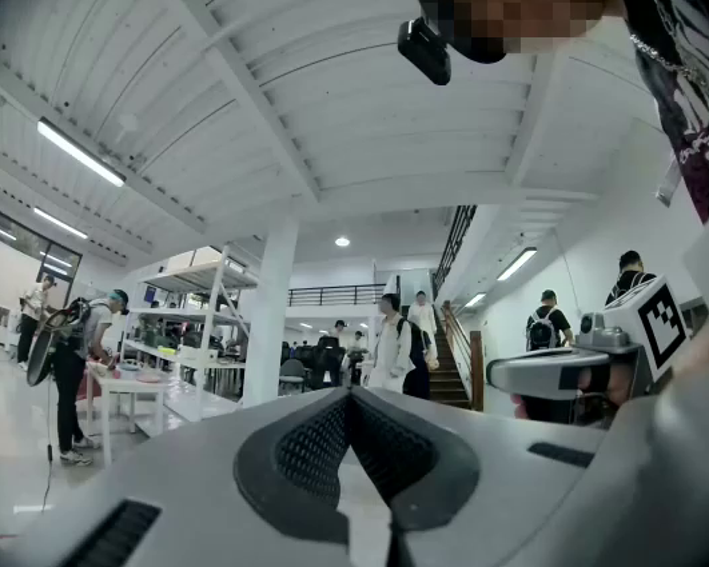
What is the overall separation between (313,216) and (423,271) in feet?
19.150

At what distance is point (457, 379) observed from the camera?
3.292m

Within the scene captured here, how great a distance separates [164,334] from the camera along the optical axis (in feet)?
5.795

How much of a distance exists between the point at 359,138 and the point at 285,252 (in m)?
1.312

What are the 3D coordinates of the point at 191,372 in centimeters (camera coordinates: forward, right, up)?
(324.1, -336.7, -184.5)

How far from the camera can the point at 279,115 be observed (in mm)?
1294

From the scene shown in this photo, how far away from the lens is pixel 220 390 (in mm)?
3238

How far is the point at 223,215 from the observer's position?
8.095 feet

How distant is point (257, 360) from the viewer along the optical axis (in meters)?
1.585

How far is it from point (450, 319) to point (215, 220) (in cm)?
522.4

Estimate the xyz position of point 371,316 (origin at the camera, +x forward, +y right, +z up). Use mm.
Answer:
(6319, 553, -1059)

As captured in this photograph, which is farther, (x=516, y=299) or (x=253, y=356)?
(x=516, y=299)

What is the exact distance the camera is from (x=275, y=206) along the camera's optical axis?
2.267 metres

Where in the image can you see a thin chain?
(684, 71)

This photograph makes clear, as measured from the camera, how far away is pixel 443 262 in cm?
551.7

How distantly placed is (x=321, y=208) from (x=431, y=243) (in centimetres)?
490.7

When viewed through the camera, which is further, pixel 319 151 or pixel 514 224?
pixel 514 224

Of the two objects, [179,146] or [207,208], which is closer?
[179,146]
